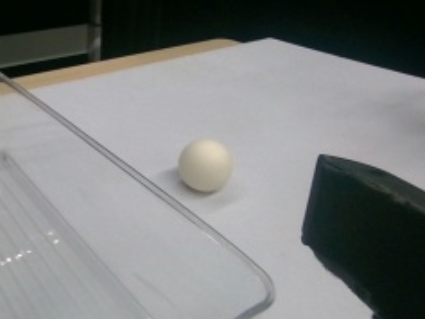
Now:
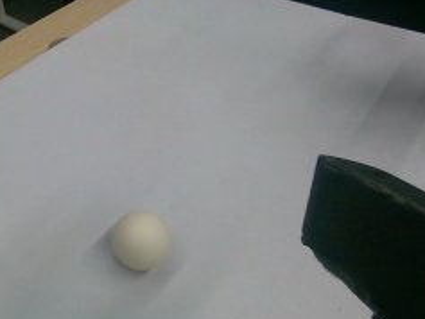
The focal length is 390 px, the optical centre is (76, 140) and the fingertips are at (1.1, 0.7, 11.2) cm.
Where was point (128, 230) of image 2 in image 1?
[195, 150]
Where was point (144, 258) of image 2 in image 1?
[207, 179]
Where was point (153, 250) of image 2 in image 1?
[216, 172]
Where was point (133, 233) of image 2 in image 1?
[199, 153]
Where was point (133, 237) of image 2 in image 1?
[199, 157]
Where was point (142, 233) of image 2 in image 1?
[207, 155]
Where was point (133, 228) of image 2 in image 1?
[200, 149]
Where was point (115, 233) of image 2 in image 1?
[184, 155]
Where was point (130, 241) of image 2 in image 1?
[195, 160]
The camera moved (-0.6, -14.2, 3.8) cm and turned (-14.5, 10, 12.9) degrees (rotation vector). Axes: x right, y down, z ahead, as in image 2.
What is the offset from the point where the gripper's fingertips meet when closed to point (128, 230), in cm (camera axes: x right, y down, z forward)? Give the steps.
Match in image 1: (195, 150)
Lens distortion: small
Without the rotation = (195, 150) rotated by (14.5, -10, -12.9) degrees = (115, 32)
Shift in y = 32 - 230 = -198 px
Pixels from centre = 32 - 140 = -108 px
Depth = (focal length * move down - pixels from centre * move ahead) / shift = (390 * (-14.2) - (-108) * 3.8) / (-198) = (-5538 - (-410.4)) / (-198) = -5127.6 / (-198) = 25.9 cm
Right of the camera = (x - centre x) * depth / focal length = (128 - 76) * 25.9 / 390 = 3.5 cm
Down from the camera = (y - centre y) * depth / focal length = (230 - 140) * 25.9 / 390 = 6.0 cm
Offset = (right, down, depth) - fingertips = (3.5, 6.0, 25.9) - (1.1, 0.7, 11.2) = (2.4, 5.3, 14.7) cm
Would closing now pinch that exact spot? no
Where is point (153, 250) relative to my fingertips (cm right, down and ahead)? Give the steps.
Match in image 1: (216, 172)
Lens distortion: small
Without the rotation = (216, 172) rotated by (14.5, -10, -12.9) degrees = (138, 50)
Shift in y = 50 - 250 = -200 px
Pixels from centre = 50 - 140 = -90 px
Depth = (focal length * move down - pixels from centre * move ahead) / shift = (390 * (-14.2) - (-90) * 3.8) / (-200) = (-5538 - (-342)) / (-200) = -5196 / (-200) = 26.0 cm
Right of the camera = (x - centre x) * depth / focal length = (153 - 76) * 26.0 / 390 = 5.1 cm
Down from the camera = (y - centre y) * depth / focal length = (250 - 140) * 26.0 / 390 = 7.3 cm
Offset = (right, down, depth) - fingertips = (5.1, 7.3, 26.0) - (1.1, 0.7, 11.2) = (4.0, 6.6, 14.8) cm
Would closing now pinch that exact spot? no
